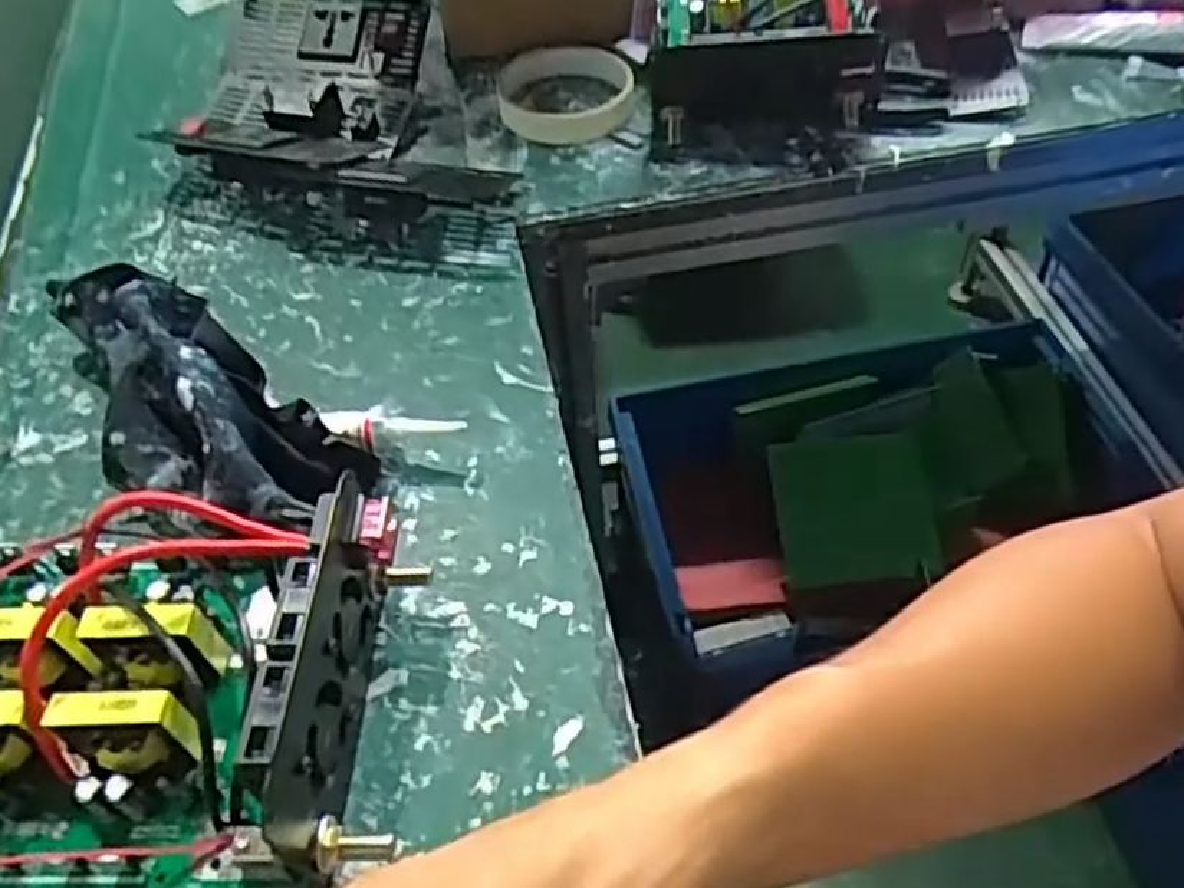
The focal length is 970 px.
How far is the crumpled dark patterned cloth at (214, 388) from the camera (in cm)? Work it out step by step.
Edges: (47, 282), (310, 523)
Actual size ≈ 15.7 cm
Size in pixels = √((310 − 47)² + (523 − 282)²) = 357 px
Distance from the camera = focal length × actual size ÷ size in pixels = 970 × 15.7 ÷ 357 = 42.7 cm
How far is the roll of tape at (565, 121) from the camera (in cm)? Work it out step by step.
Edges: (497, 96), (636, 96)
Actual size ≈ 8.8 cm
Size in pixels = 636 − 497 = 139 px
Distance from the camera = focal length × actual size ÷ size in pixels = 970 × 8.8 ÷ 139 = 61.4 cm
